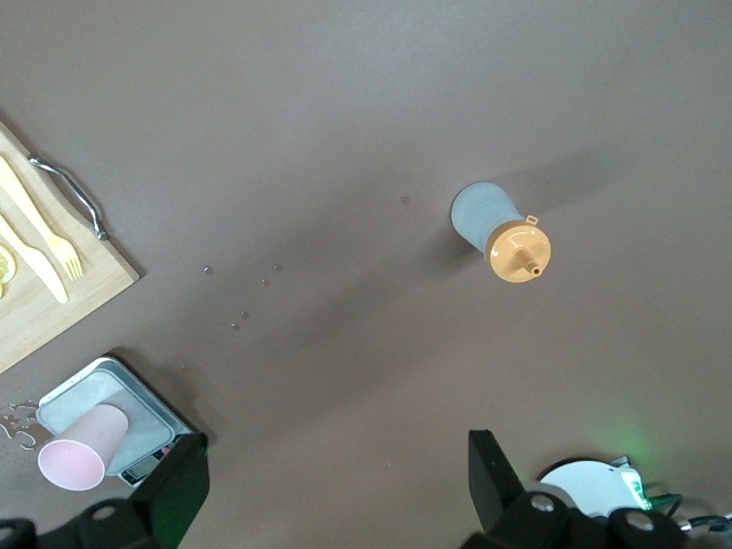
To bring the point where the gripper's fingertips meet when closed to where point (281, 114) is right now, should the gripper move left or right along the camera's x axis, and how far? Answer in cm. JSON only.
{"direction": "left", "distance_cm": 8.5}

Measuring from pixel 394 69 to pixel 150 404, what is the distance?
526mm

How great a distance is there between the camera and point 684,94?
478 mm

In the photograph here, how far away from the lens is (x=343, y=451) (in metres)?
0.67

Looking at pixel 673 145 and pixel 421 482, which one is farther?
pixel 421 482

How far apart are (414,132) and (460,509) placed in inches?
23.37

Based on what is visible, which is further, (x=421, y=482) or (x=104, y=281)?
(x=421, y=482)

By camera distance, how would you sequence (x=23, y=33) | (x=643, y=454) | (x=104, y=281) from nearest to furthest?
(x=23, y=33) < (x=104, y=281) < (x=643, y=454)

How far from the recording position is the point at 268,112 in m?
0.49

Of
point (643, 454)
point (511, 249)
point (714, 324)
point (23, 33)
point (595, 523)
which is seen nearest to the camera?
point (595, 523)

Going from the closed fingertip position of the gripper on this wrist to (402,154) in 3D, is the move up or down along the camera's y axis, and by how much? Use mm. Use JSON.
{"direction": "up", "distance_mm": 198}

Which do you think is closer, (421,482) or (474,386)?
(474,386)

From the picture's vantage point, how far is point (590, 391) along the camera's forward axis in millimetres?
627

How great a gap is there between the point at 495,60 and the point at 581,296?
31.0 centimetres

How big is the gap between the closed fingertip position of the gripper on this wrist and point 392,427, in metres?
0.52

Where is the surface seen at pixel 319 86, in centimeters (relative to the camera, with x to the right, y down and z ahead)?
(-5.3, -20.6, 47.7)

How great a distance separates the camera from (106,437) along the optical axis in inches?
21.26

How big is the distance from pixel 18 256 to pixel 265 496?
1.613 ft

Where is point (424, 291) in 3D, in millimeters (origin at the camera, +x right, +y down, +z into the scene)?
(72, 19, 569)

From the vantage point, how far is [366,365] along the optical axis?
611 mm

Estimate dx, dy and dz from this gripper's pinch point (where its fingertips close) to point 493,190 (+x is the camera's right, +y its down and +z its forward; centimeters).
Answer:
(15.0, -15.6, 33.0)

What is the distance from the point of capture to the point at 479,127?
0.49 meters

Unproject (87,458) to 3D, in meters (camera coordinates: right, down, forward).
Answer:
(-0.330, 0.213, 0.514)

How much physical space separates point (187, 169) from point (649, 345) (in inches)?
25.12

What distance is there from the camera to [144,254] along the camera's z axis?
551 millimetres

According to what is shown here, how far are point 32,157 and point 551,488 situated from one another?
0.82 meters

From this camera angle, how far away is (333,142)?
499 millimetres
